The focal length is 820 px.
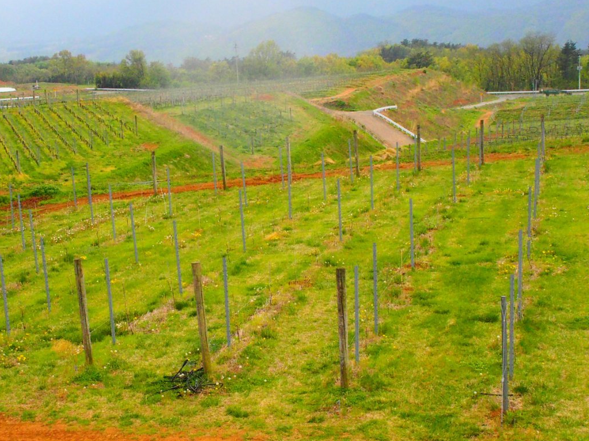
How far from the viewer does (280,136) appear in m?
60.2

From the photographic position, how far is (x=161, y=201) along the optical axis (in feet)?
129

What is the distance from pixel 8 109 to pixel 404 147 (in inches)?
1329

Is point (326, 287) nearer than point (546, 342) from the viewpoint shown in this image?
No

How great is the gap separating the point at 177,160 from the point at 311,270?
29063 mm

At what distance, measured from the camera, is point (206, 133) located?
199ft

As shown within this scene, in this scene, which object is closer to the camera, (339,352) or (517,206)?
(339,352)

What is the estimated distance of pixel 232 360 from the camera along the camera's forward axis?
1823cm

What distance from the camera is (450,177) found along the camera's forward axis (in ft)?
127

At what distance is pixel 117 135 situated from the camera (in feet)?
196

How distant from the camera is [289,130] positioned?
6278 centimetres

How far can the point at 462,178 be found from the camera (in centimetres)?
3792

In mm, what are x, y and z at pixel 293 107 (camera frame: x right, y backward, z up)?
(-192, -71315, 9750)

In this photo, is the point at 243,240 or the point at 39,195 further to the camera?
the point at 39,195

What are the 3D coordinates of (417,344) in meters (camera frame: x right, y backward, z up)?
(2.77, -18.62, -2.83)

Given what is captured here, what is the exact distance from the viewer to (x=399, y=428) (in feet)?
49.0

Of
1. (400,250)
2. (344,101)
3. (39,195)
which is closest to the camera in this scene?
(400,250)

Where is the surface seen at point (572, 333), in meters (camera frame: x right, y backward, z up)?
(6.13, -18.51, -2.54)

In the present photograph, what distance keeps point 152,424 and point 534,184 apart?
21010 millimetres

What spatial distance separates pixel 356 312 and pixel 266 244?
11676 millimetres

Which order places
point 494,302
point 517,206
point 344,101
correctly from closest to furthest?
point 494,302 → point 517,206 → point 344,101

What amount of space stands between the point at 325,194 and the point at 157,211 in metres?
7.98

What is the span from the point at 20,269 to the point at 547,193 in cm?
2026
